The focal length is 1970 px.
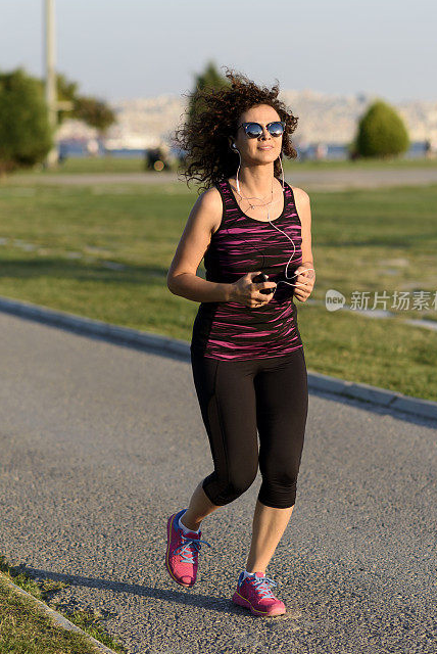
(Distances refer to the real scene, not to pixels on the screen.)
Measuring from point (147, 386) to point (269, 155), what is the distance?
868 centimetres

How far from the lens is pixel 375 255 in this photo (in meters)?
34.2

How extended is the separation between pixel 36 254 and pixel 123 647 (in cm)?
2807

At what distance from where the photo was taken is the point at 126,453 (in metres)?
12.6

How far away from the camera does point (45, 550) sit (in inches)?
370

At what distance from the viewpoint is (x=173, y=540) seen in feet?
27.2

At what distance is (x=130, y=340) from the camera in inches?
790

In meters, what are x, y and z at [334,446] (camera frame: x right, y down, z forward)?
(0.76, 0.78, 12.86)

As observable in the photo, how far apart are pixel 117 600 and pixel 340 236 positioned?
3269 centimetres

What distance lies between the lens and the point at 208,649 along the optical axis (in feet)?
24.3

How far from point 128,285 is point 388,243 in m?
12.0

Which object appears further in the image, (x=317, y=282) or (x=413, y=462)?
(x=317, y=282)

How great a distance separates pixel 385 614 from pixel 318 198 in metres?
58.4

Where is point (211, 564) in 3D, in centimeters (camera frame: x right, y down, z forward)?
(-3, 110, 910)

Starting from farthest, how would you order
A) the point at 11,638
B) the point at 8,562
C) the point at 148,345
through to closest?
the point at 148,345
the point at 8,562
the point at 11,638

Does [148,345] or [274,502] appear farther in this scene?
[148,345]

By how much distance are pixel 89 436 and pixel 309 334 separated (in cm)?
708

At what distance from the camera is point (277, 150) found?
7.75 meters

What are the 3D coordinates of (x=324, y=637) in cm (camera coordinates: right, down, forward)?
(41, 120, 762)

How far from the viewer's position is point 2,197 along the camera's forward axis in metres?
71.7

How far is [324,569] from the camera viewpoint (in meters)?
8.92

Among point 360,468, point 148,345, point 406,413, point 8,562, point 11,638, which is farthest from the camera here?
point 148,345

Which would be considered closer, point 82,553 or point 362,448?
point 82,553
